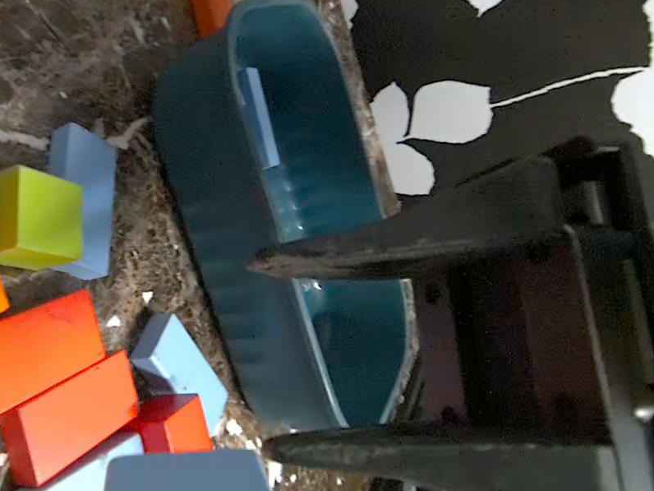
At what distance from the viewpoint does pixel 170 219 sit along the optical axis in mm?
301

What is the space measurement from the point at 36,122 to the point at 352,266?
0.16m

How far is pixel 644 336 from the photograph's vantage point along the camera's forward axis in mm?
149

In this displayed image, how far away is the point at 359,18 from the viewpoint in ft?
2.34

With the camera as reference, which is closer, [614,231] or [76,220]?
[614,231]

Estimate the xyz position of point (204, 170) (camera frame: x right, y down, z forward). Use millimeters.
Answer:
(-65, -37, 284)

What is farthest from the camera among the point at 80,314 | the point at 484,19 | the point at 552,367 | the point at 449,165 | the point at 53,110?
the point at 449,165

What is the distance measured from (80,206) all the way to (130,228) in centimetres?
6.9

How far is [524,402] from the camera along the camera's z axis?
16.5 centimetres

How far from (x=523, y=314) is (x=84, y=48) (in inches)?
8.84

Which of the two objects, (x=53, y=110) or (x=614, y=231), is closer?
(x=614, y=231)

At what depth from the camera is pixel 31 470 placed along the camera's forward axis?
0.587ft

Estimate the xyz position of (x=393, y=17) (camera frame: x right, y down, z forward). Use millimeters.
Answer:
(69, -251, 705)

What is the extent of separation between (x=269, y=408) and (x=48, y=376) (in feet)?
0.51

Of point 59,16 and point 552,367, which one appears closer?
point 552,367

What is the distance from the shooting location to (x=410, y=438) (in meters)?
0.13

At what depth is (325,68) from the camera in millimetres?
395

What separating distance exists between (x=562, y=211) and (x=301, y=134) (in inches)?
10.97

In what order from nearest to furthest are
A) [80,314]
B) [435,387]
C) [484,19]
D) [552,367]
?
[552,367], [435,387], [80,314], [484,19]

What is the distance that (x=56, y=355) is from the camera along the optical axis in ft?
0.64

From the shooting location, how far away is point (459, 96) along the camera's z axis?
0.72 m

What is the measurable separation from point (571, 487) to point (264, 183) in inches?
7.00

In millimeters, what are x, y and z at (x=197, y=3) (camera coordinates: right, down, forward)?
(-86, -148, 357)
